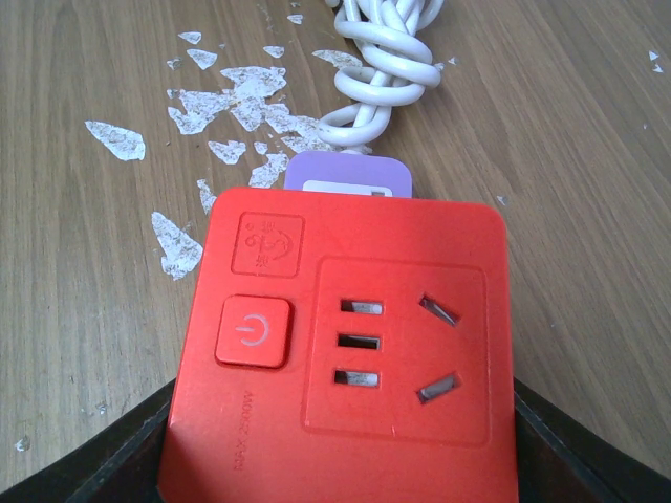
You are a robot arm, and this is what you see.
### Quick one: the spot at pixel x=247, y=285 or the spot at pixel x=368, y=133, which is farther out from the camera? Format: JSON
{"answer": "spot at pixel x=368, y=133"}

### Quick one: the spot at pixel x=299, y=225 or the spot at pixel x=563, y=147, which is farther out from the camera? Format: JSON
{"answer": "spot at pixel x=563, y=147"}

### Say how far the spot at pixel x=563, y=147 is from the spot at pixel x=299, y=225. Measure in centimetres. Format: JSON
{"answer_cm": 17.8}

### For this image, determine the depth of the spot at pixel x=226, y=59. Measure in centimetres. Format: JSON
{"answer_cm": 21.7}

